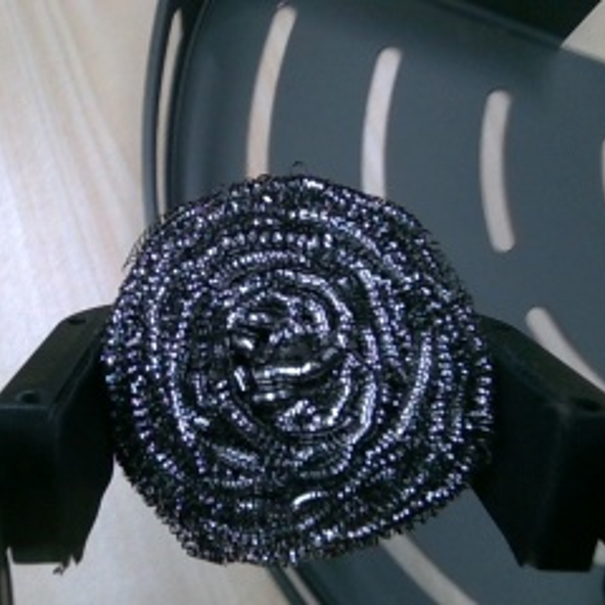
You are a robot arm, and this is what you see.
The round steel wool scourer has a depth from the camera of 7.1 centimetres.
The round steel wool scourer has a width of 5.2 centimetres.
